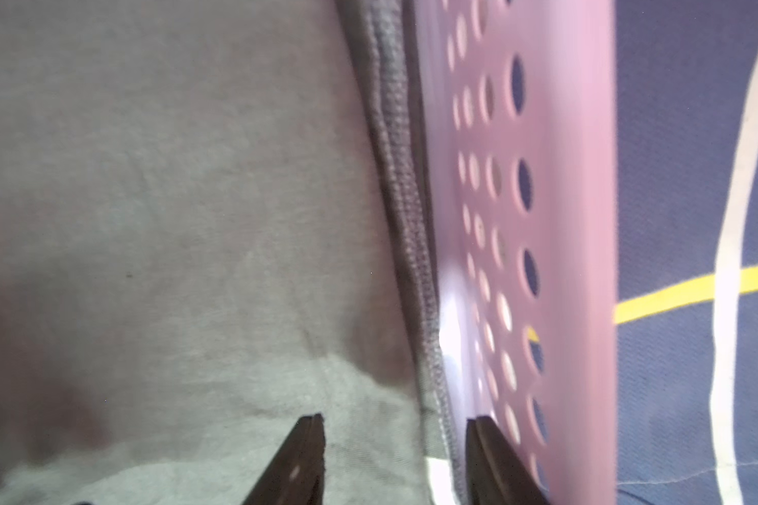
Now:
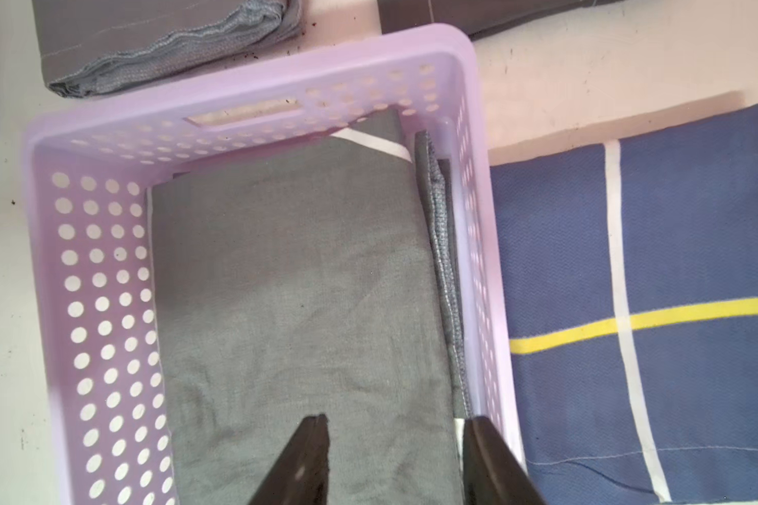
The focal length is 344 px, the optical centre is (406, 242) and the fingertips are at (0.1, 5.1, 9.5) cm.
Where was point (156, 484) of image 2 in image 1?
out of view
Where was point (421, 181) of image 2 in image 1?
out of view
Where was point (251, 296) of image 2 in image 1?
[8, 263]
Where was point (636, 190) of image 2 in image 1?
out of view
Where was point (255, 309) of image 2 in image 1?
[25, 289]
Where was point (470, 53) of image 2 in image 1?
out of view
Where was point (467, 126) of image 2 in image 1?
out of view
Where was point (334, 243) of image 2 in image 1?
[166, 147]
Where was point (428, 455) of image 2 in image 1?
out of view
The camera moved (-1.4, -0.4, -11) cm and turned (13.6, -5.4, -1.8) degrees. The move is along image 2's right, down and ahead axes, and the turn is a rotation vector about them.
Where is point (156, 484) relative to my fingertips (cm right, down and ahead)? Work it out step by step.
Match in image 1: out of view, so can't triangulate
Depth ≈ 23.7 cm
Right of the camera ≈ -17.3 cm
Down from the camera ≈ 15.7 cm
Offset = (right, down, depth) - fingertips = (-17.3, 15.7, 23.7) - (0.1, 5.1, 9.5) = (-17.4, 10.6, 14.2) cm
Between the fingers? no
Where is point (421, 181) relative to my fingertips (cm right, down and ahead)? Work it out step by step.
Match in image 1: out of view, so can't triangulate
Depth ≈ 22.1 cm
Right of the camera ≈ 1.0 cm
Down from the camera ≈ -3.6 cm
Offset = (right, down, depth) - fingertips = (1.0, -3.6, 22.1) - (0.1, 5.1, 9.5) = (0.9, -8.7, 12.6) cm
Between the fingers? no
